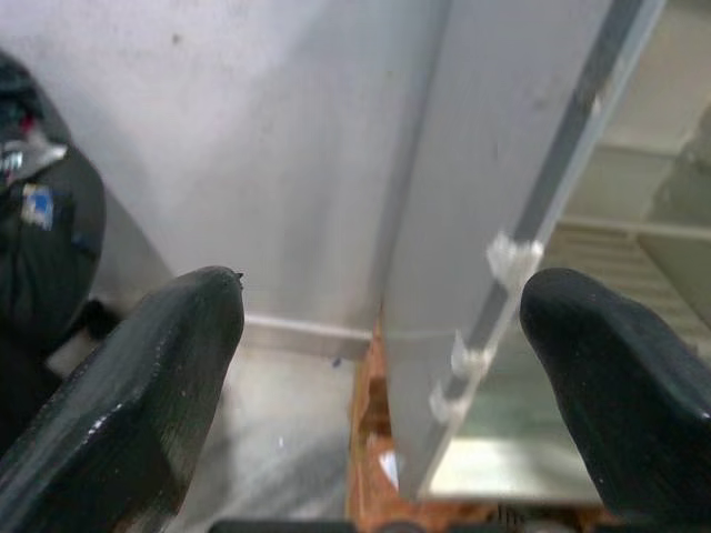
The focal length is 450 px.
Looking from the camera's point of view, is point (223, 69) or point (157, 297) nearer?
point (157, 297)

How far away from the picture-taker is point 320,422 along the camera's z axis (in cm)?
95.2

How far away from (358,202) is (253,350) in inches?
17.81

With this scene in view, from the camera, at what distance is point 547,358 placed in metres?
0.09

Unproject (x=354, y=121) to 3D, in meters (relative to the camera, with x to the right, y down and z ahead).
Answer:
(-0.008, -0.248, 0.771)

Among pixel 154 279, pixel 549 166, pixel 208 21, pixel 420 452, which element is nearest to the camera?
pixel 549 166

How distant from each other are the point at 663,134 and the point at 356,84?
1.558ft

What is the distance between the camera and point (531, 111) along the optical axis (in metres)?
0.34

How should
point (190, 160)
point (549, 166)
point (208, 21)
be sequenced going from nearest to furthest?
point (549, 166) < point (208, 21) < point (190, 160)

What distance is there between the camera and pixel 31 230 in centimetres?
53.0

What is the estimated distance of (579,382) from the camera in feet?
0.27

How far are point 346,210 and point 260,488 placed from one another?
1.767 feet

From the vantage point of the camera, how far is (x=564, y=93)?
291 mm

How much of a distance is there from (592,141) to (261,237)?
0.72 m

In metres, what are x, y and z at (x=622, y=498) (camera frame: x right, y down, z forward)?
(0.041, 0.036, 0.071)

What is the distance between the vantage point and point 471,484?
0.63 m

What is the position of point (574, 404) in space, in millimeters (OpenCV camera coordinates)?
(40, 25, 83)

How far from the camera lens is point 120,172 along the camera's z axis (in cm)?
84.6

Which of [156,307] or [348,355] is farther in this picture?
[348,355]

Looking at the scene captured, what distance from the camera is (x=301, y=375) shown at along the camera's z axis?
1.04 m

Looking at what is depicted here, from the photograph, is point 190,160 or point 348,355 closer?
point 190,160

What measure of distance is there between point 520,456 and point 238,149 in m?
0.68

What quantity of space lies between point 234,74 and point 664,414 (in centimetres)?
78.9
